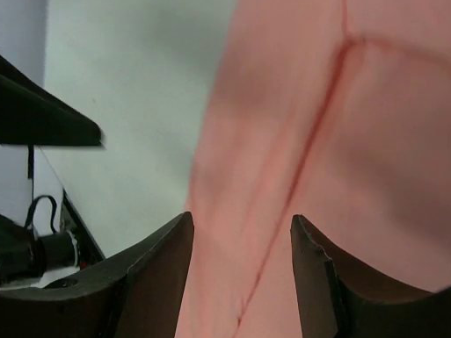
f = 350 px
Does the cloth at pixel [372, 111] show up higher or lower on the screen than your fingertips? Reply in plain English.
The cloth at pixel [372, 111] is higher in the photo.
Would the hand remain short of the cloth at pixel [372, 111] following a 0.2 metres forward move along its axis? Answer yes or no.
no
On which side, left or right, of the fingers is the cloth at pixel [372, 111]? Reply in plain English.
I'd say right.
